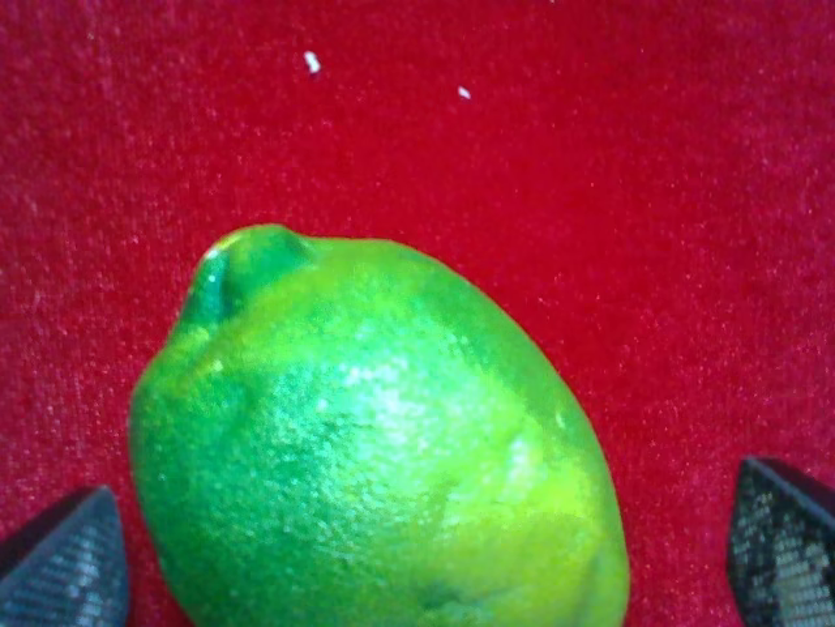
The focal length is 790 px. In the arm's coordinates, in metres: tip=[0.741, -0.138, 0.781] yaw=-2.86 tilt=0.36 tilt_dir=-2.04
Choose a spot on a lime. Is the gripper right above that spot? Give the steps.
Lime: pixel (373, 439)
Going straight down, the gripper lands at: (437, 512)
Gap right in the picture ≈ -0.015 m
Gap up in the picture ≈ 0.019 m
Picture right, in the arm's axes = (cos(yaw), sin(yaw)) = (cos(-2.86), sin(-2.86)) = (-0.961, -0.278)
Picture up, in the arm's axes = (-sin(yaw), cos(yaw)) = (0.278, -0.961)
Move = gap right · picture right + gap up · picture up = -0.015 · (-0.961, -0.278) + 0.019 · (0.278, -0.961) = (0.020, -0.014) m
New position = tip + move = (0.741, -0.138) + (0.020, -0.014) = (0.761, -0.152) m
Distance to move = √(0.020² + (-0.014)²) = 0.024 m
Lined up (within 0.02 m)? 0.024 ≥ 0.02, so no
